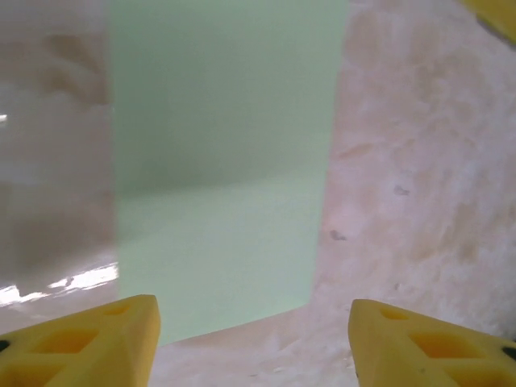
- distance from fingertips to the creased green paper sheet near [224, 84]: 8.2 centimeters.
